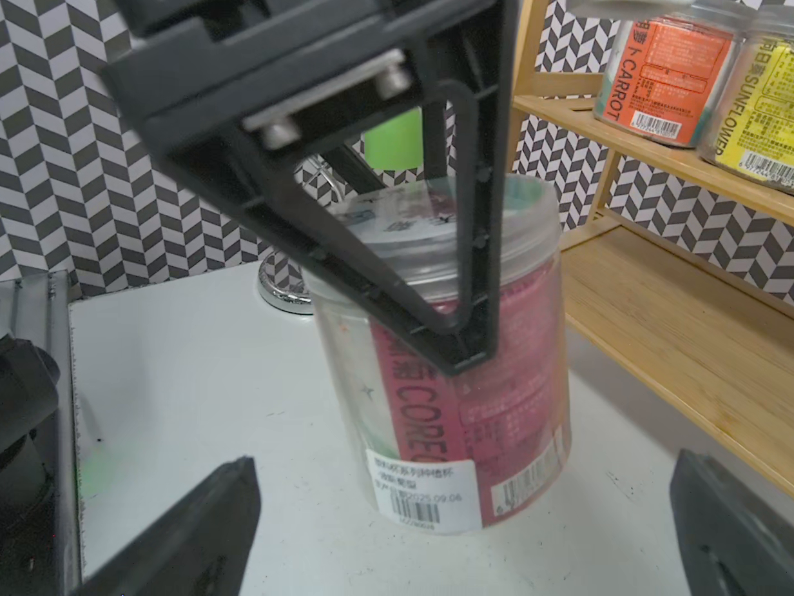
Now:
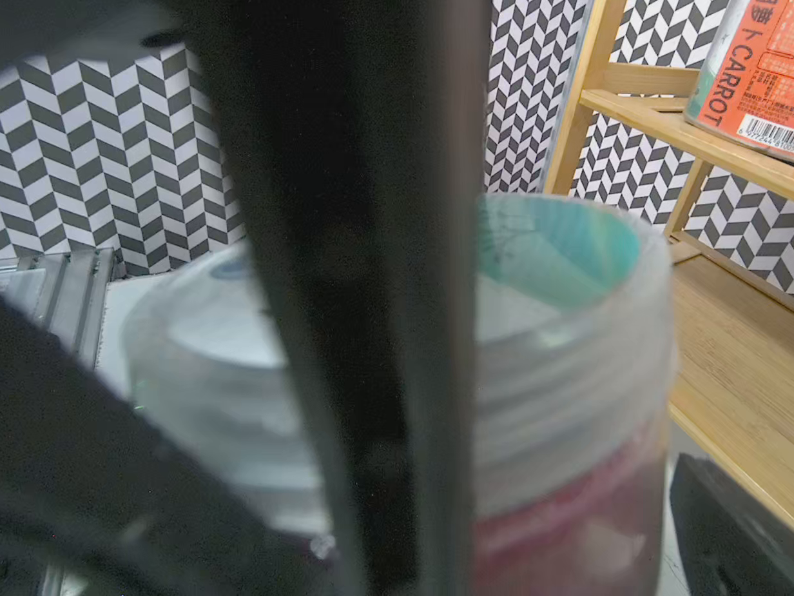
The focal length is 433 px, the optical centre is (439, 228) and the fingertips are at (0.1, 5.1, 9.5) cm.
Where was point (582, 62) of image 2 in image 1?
[513, 73]
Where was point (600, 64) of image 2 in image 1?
[527, 74]
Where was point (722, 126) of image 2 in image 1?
[620, 120]
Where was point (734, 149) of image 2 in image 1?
[628, 138]
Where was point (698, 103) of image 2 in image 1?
[602, 103]
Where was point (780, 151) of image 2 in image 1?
[660, 137]
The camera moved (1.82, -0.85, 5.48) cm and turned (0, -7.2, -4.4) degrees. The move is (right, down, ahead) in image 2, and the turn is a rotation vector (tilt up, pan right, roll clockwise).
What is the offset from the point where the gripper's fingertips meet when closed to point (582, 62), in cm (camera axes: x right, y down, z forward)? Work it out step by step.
In image 1: (513, 73)
Lens distortion: small, but non-square pixels can throw off triangulation
Estimated depth ≈ 28.3 cm
Right of the camera ≈ 9.3 cm
Down from the camera ≈ -10.2 cm
From the fingertips = (right, down, depth) - fingertips = (9.3, -10.2, 28.3) - (0.1, 5.1, 9.5) = (9.2, -15.3, 18.8) cm
Is that point where the fingertips would close? no
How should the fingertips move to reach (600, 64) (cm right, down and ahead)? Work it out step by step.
In image 1: (527, 74)
Lens distortion: small, but non-square pixels can throw off triangulation
Estimated depth ≈ 28.2 cm
Right of the camera ≈ 10.5 cm
Down from the camera ≈ -10.0 cm
From the fingertips = (right, down, depth) - fingertips = (10.5, -10.0, 28.2) - (0.1, 5.1, 9.5) = (10.4, -15.1, 18.7) cm
Is that point where the fingertips would close? no
